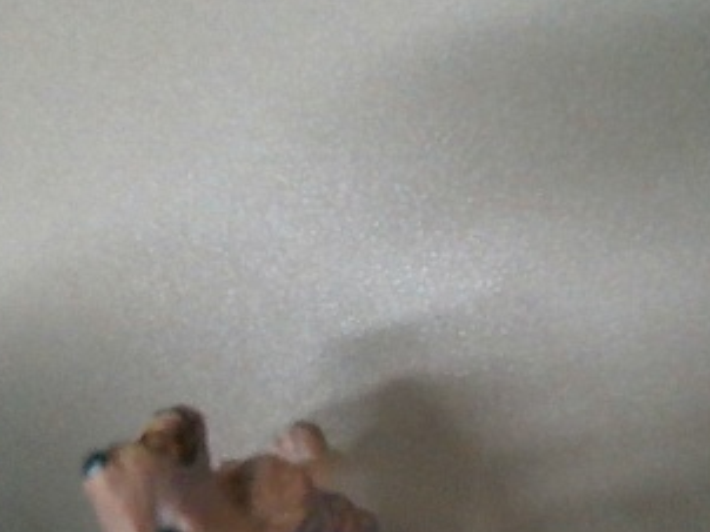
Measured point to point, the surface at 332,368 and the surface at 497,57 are 59 mm apart.
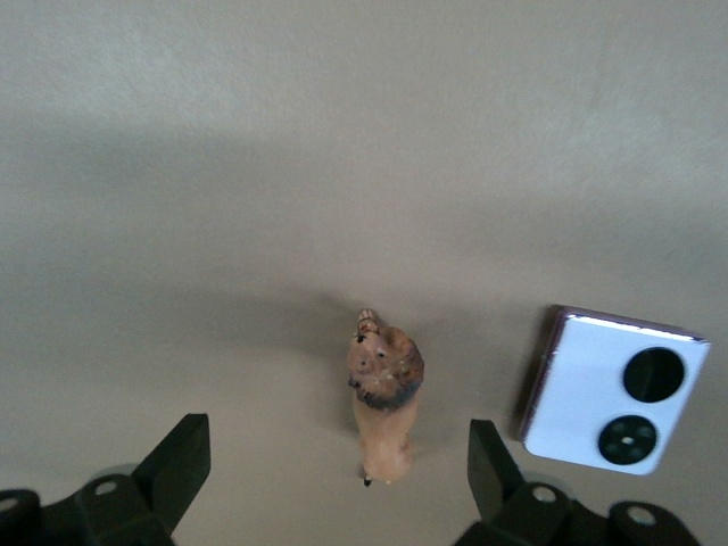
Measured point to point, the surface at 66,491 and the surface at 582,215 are 357 mm apart.
